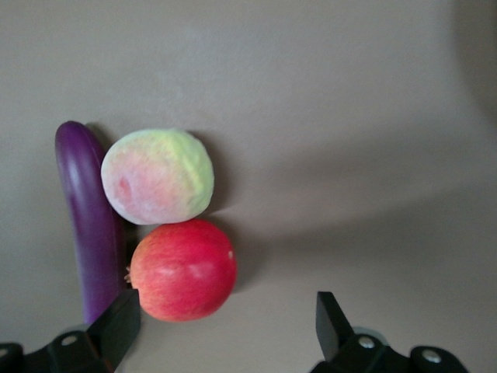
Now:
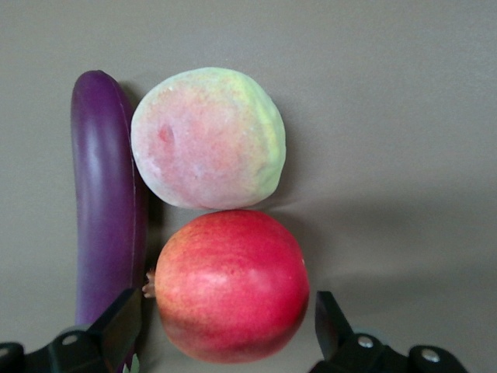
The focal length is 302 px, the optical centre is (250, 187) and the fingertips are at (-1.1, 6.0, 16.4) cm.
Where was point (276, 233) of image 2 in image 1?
[207, 238]
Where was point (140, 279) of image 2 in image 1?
[123, 268]
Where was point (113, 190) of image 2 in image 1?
[95, 213]
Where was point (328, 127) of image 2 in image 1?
[248, 152]
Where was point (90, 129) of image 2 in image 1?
[72, 171]
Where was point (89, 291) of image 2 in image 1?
[88, 281]
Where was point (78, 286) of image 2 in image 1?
[80, 278]
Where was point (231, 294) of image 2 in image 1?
[176, 281]
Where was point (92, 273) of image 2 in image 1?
[88, 269]
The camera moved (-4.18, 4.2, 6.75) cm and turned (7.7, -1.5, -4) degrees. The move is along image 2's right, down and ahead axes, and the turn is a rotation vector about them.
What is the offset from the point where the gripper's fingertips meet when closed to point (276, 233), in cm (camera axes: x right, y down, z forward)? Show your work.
In image 1: (207, 238)
Lens distortion: small
Corrected for the turn = (207, 238) rotated by (-7.7, 1.5, 4) degrees = (209, 278)
Shift in x = 209 - 276 = -67 px
Pixels from centre = 209 - 250 = -41 px
Depth = (focal length * move right - pixels from centre * move ahead) / shift = (302 * (-4.18) - (-41) * 6.75) / (-67) = (-1262.36 - (-276.75)) / (-67) = -985.61 / (-67) = 14.7 cm
Right of the camera = (x - centre x) * depth / focal length = (276 - 250) * 14.7 / 302 = 1.3 cm
Down from the camera = (y - centre y) * depth / focal length = (233 - 187) * 14.7 / 302 = 2.2 cm
From the fingertips = (right, down, depth) - fingertips = (1.3, 2.2, 14.7) - (-1.1, 6.0, 16.4) = (2.4, -3.8, -1.7) cm
Between the fingers? no
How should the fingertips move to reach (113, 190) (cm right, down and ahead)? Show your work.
In image 1: (95, 213)
Lens distortion: small
Corrected for the turn = (95, 213) rotated by (-7.7, 1.5, 4) degrees = (99, 243)
Shift in y = 243 - 190 = 53 px
Pixels from centre = 243 - 187 = 56 px
Depth = (focal length * move down - pixels from centre * move ahead) / shift = (302 * 4.2 - 56 * 6.75) / 53 = (1268.4 - 378) / 53 = 890.4 / 53 = 16.8 cm
Right of the camera = (x - centre x) * depth / focal length = (113 - 250) * 16.8 / 302 = -7.6 cm
Down from the camera = (y - centre y) * depth / focal length = (190 - 187) * 16.8 / 302 = 0.2 cm
From the fingertips = (right, down, depth) - fingertips = (-7.6, 0.2, 16.8) - (-1.1, 6.0, 16.4) = (-6.5, -5.8, 0.4) cm
Between the fingers? no
